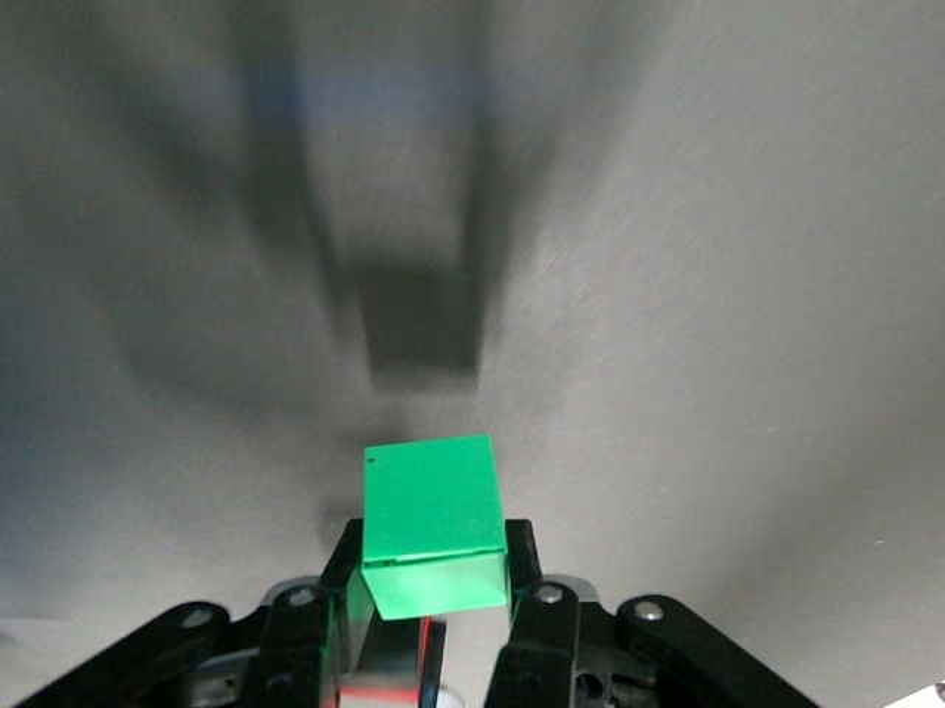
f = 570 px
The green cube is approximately 0.033 m in width.
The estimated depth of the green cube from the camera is 0.136 m.
